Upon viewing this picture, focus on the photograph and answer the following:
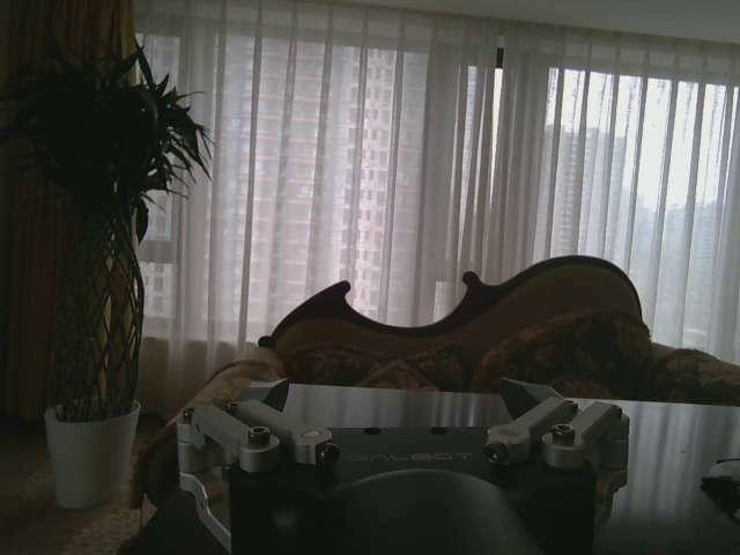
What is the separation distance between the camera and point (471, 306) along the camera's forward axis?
1999 millimetres

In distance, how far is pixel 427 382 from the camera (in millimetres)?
1657

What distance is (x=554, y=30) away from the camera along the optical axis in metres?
2.56

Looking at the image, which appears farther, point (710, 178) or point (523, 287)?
point (710, 178)

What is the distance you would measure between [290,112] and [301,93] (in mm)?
120

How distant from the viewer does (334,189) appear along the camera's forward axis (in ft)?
8.19

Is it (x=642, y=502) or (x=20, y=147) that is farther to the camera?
(x=20, y=147)

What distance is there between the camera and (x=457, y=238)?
8.451ft

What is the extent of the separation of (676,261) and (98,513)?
3140 mm

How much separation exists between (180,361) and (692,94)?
3.30 metres

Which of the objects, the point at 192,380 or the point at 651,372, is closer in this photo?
the point at 651,372

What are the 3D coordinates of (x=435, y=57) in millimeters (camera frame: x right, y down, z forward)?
(353, -1247, 2496)

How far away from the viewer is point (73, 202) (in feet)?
5.52

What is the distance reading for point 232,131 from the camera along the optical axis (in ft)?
8.02

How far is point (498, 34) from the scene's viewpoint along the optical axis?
253.8 cm

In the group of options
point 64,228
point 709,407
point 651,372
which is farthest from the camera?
point 64,228

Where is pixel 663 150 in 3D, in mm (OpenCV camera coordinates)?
(1706, -777, 2640)

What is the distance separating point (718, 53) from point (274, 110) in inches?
101.39

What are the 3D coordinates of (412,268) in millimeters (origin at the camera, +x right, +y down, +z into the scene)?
(229, -83, 2558)

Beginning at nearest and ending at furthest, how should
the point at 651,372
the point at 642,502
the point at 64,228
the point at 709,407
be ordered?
the point at 642,502 → the point at 709,407 → the point at 651,372 → the point at 64,228

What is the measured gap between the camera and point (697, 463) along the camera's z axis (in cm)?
53.1

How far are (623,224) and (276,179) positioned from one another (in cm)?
201.1

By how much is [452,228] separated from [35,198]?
84.34 inches
